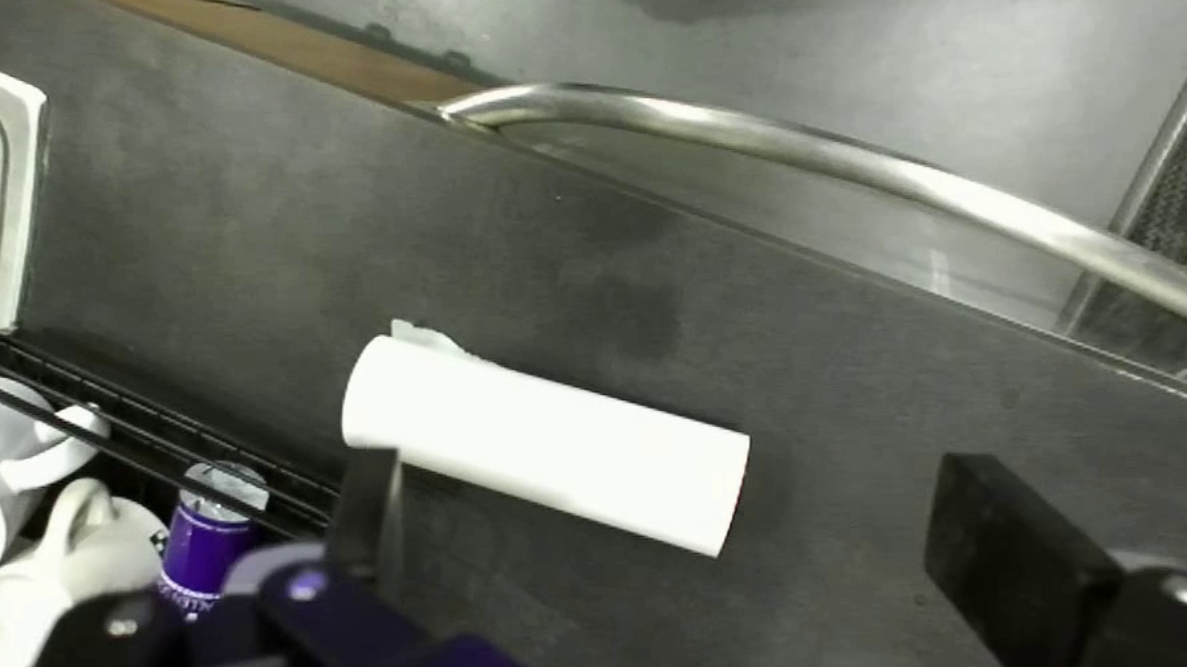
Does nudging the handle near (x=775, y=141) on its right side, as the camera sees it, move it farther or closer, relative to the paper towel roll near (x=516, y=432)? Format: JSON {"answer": "closer"}
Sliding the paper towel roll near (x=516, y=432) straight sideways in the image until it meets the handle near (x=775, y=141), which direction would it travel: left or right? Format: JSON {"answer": "right"}
